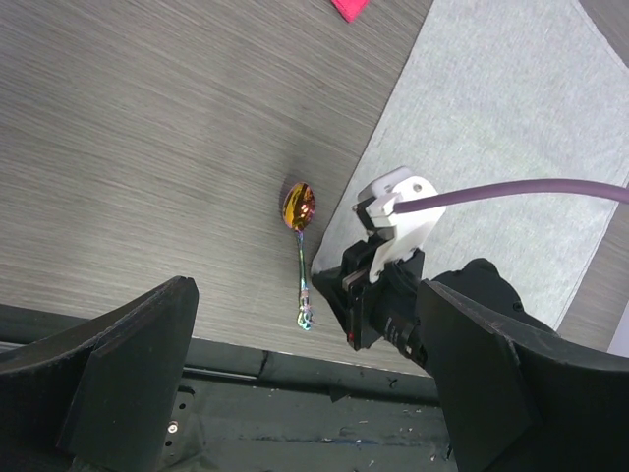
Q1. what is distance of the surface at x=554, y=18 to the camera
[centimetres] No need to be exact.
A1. About 50 cm.

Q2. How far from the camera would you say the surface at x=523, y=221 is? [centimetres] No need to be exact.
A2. About 55 cm.

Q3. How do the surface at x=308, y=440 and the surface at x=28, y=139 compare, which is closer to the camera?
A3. The surface at x=28, y=139.

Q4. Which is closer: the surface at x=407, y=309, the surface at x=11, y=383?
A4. The surface at x=11, y=383.

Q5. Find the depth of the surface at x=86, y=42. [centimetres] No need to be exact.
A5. About 29 cm.

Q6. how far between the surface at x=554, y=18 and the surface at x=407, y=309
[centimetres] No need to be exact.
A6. About 47 cm.

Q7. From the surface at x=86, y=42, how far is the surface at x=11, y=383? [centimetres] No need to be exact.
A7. About 31 cm.

